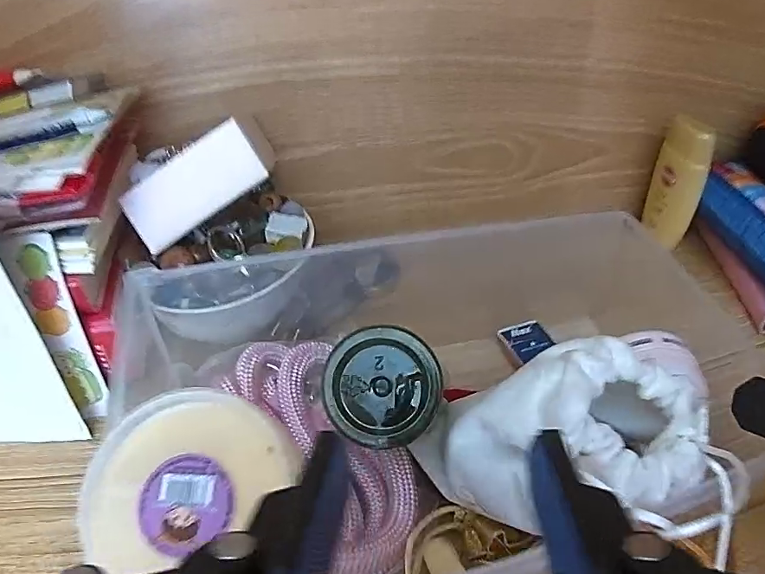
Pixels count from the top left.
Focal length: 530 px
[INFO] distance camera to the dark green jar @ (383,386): 17.0cm.
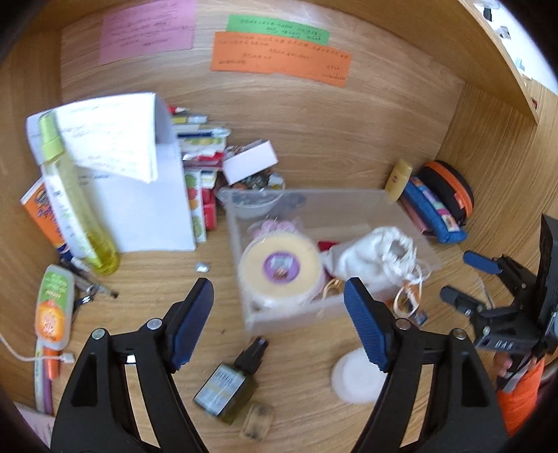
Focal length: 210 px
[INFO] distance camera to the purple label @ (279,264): 16.9cm.
